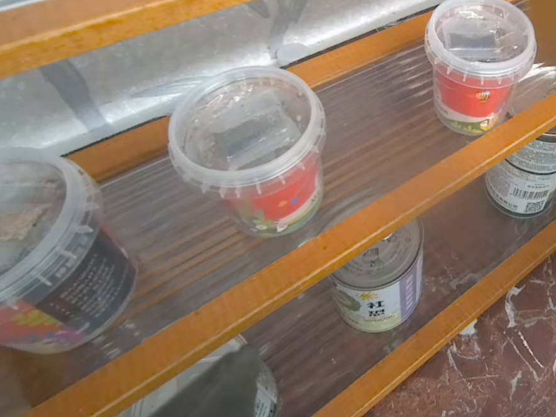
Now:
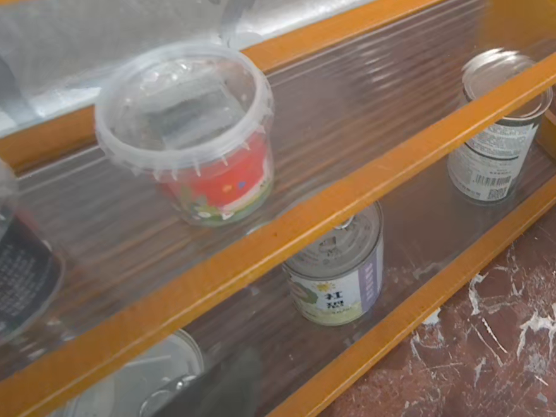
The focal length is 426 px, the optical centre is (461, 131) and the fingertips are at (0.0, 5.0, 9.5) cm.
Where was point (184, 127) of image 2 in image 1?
[246, 147]
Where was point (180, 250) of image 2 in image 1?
[238, 258]
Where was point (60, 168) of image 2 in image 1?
[133, 179]
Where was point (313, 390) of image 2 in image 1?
[355, 394]
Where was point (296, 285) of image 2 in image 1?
[340, 293]
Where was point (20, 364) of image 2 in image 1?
[101, 362]
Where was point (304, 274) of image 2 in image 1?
[349, 284]
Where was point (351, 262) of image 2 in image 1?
[393, 273]
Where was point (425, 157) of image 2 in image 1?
[466, 174]
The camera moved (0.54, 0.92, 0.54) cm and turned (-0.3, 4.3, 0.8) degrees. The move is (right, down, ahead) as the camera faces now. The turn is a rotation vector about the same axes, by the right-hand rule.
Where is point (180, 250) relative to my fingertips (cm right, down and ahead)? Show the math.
Same point in image 1: (238, 258)
Lens distortion: small
With the camera's turn undone = (238, 258) rotated by (0.3, -4.3, -0.8) degrees = (198, 265)
Disparity in x = 198 − 180 = 18 px
Pixels from centre = 198 − 461 = -263 px
Depth = (focal length × move right − pixels from centre × move ahead) / disparity = (426 × 0.54 − (-263) × 0.54) / 18 = (230.04 − (-142.02)) / 18 = 372.06 / 18 = 20.7 cm
Right of the camera ≈ -13.7 cm
Down from the camera ≈ 5.4 cm
Offset = (right, down, depth) − fingertips = (-13.7, 5.4, 20.7) − (0.0, 5.0, 9.5) = (-13.7, 0.4, 11.2) cm
Between the fingers? no
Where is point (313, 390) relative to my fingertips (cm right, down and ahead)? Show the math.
Same point in image 1: (355, 394)
Lens distortion: small, but non-square pixels can throw off triangulation
Depth ≈ 29.7 cm
Right of the camera ≈ -10.3 cm
Down from the camera ≈ 16.9 cm
Offset = (right, down, depth) − fingertips = (-10.3, 16.9, 29.7) − (0.0, 5.0, 9.5) = (-10.3, 11.9, 20.2) cm
Between the fingers? no
